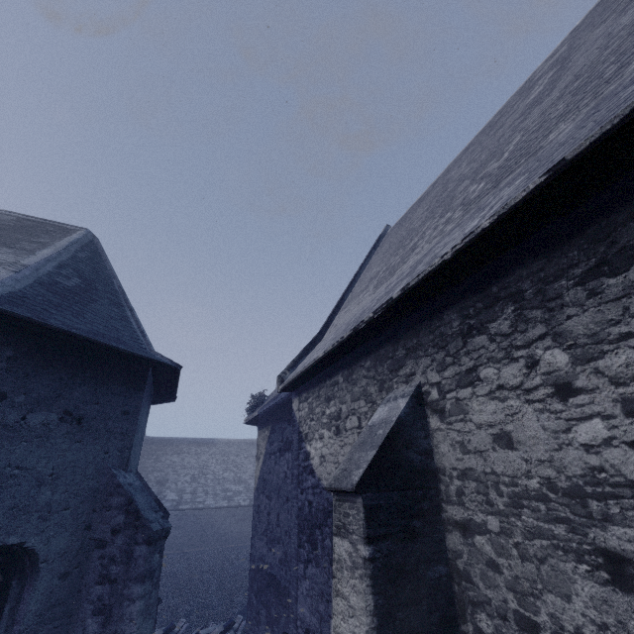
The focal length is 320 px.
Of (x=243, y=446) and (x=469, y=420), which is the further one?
(x=243, y=446)

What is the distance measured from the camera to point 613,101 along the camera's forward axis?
7.88ft

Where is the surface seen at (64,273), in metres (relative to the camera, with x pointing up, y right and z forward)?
(0.98, -5.71, 7.18)

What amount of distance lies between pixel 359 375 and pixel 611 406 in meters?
3.45

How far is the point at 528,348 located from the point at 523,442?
81cm

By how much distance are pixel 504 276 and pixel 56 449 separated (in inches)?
289

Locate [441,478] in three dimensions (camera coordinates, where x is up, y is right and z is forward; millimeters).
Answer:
(-1756, 1348, 3438)

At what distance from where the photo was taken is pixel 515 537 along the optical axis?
2641 mm

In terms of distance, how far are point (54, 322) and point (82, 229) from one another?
18.4 feet

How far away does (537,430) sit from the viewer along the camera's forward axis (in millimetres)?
2621

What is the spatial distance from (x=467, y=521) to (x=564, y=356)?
1831 mm

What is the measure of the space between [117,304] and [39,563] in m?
5.17

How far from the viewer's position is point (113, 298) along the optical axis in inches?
315

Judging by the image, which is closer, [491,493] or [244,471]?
[491,493]

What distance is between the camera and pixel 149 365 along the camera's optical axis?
24.3 feet

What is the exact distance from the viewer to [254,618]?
9938 mm

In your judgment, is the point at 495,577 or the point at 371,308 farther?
the point at 371,308

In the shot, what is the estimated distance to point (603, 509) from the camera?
2.15m

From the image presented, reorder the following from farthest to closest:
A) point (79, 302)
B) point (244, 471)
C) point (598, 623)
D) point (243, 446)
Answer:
point (243, 446) > point (244, 471) > point (79, 302) > point (598, 623)

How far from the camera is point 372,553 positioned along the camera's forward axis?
9.61ft

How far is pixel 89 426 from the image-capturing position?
6.05 metres

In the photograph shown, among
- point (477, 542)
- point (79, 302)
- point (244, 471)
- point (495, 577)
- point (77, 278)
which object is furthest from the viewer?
point (244, 471)

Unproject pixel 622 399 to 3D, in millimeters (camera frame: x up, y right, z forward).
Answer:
(-563, 2079, 2156)
